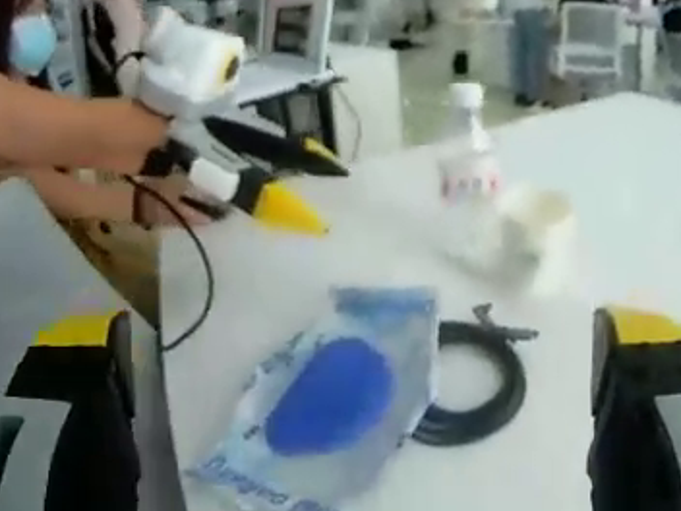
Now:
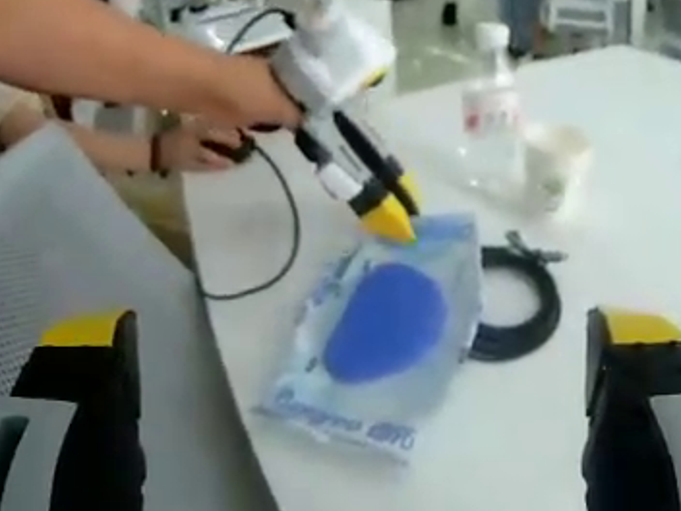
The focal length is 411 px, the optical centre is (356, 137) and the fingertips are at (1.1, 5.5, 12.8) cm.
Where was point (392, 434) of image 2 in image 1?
out of view
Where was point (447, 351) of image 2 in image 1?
[388, 433]
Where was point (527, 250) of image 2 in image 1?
[493, 327]
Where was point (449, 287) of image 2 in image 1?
[401, 365]
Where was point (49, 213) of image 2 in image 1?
[6, 265]
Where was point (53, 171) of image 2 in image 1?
[13, 223]
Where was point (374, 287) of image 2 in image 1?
[325, 361]
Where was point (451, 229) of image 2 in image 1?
[412, 304]
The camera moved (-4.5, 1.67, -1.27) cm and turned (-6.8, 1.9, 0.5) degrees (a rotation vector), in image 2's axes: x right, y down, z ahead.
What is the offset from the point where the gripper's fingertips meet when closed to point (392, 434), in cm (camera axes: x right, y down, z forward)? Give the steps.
Same point in image 1: out of view, so can't triangulate
Estimated depth ≈ 18.1 cm
Right of the camera ≈ 2.0 cm
Down from the camera ≈ 16.3 cm
Offset = (right, down, depth) − fingertips = (2.0, 16.3, 18.1) − (1.1, 5.5, 12.8) = (0.9, 10.8, 5.3) cm
Would the fingertips close on that exact spot? no
